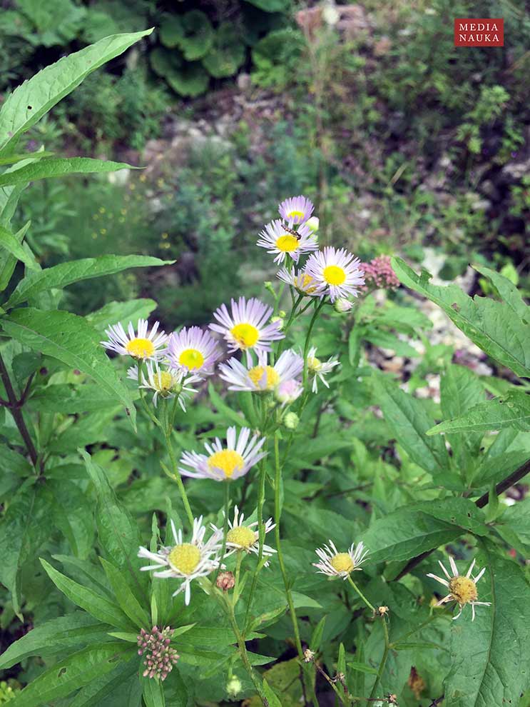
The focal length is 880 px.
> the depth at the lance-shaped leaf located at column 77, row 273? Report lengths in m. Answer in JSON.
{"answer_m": 0.252}
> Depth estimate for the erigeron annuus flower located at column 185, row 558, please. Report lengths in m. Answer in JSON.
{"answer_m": 0.200}
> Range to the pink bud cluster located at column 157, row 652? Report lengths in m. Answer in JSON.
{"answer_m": 0.226}
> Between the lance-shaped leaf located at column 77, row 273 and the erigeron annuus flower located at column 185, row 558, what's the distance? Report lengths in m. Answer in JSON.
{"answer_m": 0.093}
